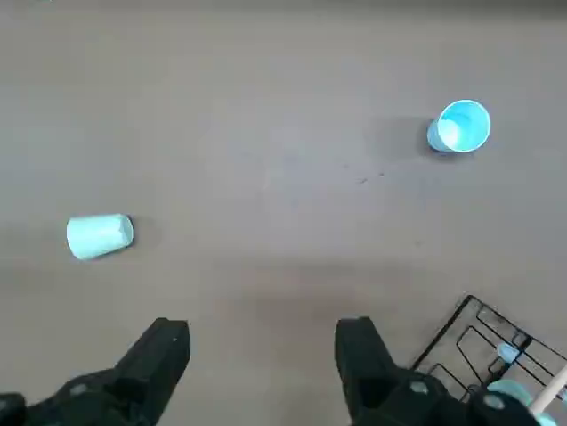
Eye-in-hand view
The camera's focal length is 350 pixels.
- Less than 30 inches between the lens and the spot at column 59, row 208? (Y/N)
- Y
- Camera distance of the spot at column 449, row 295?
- 23.7 inches
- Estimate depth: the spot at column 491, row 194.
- 23.2 inches
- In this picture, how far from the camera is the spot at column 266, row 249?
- 24.2 inches
